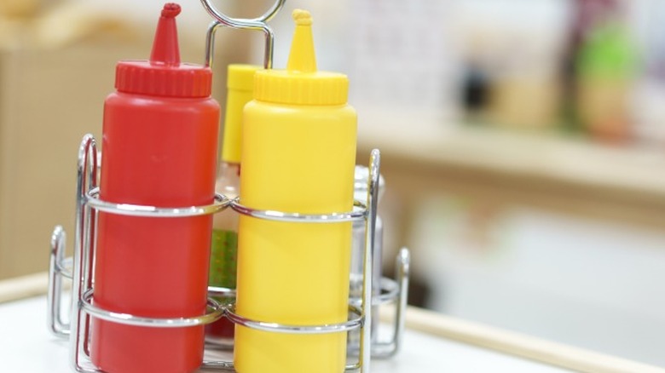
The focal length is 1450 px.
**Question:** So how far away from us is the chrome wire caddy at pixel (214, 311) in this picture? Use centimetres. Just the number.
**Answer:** 76.1

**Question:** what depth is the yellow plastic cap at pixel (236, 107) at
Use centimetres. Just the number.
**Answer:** 81.4

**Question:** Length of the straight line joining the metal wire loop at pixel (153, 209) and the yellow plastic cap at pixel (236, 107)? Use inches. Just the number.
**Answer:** 4.7

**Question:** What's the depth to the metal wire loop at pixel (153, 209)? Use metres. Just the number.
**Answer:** 0.715

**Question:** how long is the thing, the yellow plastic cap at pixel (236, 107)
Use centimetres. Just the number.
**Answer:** 5.5

